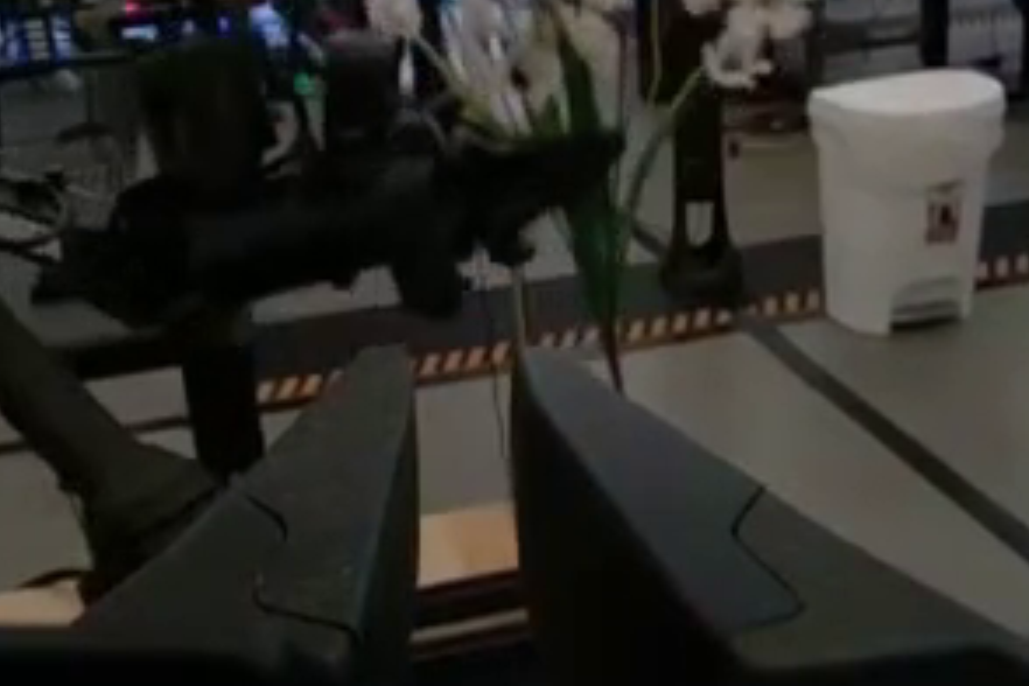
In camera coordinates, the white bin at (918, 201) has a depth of 276.8 centimetres.
